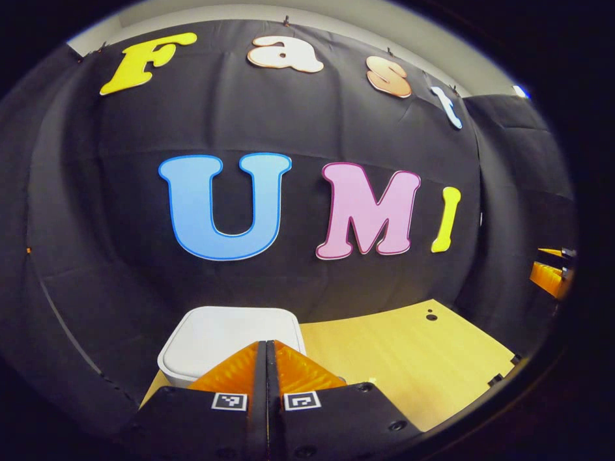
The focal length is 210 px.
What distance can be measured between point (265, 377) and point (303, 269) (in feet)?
1.747

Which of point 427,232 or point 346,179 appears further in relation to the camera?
point 427,232

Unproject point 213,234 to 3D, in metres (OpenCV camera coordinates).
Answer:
(-0.244, 0.012, 0.504)

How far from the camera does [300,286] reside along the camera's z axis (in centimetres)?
64.2

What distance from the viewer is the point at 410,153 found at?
2.022 feet

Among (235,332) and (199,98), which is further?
(199,98)

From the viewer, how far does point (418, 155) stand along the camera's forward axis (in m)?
0.632

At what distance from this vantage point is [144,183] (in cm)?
40.3

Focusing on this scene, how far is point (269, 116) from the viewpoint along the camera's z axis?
0.464 m

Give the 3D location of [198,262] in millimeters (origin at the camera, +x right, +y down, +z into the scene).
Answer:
(-301, 101, 517)

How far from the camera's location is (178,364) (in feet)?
0.590

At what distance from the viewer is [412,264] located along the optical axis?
0.745m

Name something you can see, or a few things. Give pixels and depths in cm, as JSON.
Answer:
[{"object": "bin", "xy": [230, 337], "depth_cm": 26.9}]

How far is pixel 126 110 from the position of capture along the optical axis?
310mm

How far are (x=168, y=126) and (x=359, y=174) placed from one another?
21.22 inches

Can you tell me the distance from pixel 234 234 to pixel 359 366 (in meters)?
0.592

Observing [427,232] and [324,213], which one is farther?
[427,232]

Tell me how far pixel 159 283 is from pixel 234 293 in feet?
0.800
